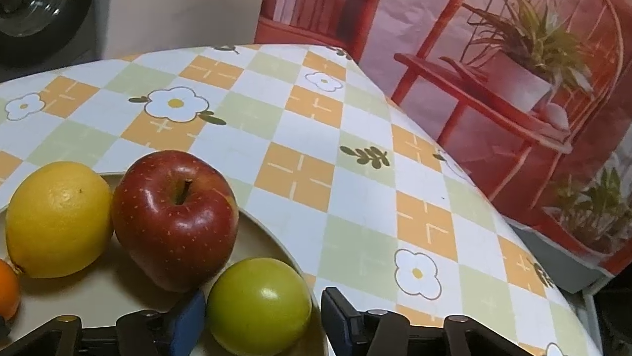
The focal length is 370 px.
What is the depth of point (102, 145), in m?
0.257
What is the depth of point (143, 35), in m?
1.090
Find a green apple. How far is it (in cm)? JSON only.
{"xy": [260, 301], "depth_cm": 13.6}
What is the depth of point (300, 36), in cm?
66.0
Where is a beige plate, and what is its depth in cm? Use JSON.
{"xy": [112, 288], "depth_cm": 18.2}
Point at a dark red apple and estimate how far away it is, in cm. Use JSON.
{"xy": [175, 212], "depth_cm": 15.7}
